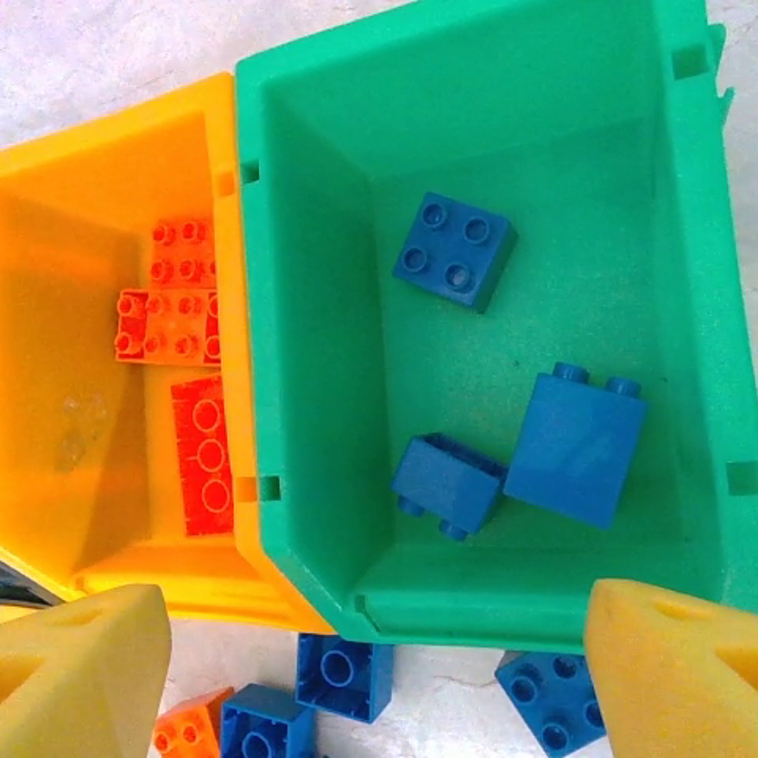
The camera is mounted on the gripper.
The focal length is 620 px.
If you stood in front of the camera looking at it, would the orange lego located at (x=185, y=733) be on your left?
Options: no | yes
no
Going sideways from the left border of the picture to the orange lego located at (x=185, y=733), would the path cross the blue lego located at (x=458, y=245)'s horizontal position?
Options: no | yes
no
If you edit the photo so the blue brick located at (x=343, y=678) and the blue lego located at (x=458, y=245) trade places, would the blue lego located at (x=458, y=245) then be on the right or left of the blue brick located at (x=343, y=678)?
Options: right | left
left
